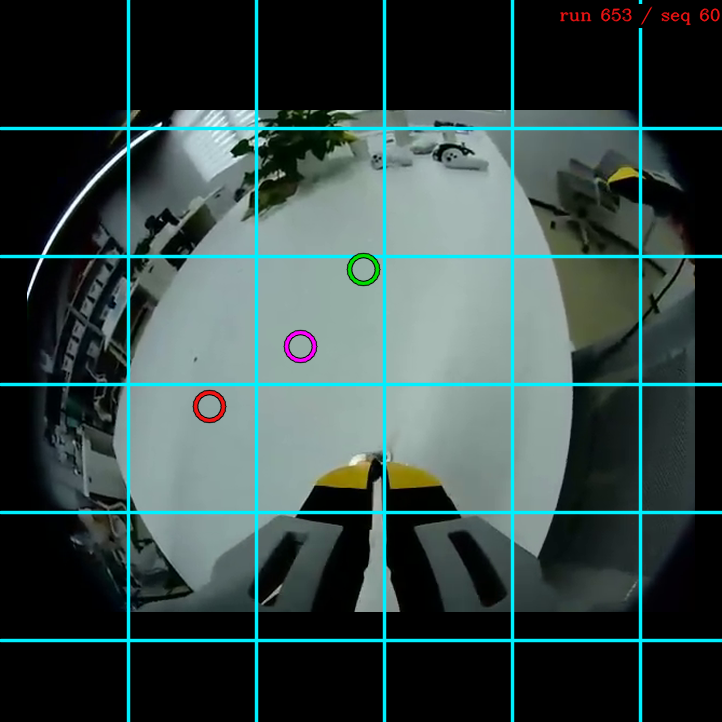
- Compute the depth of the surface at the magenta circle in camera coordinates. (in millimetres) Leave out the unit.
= 299
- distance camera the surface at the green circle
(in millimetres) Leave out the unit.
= 327
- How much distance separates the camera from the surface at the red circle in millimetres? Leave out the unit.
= 310
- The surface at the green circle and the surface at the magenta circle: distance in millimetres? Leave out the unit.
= 149
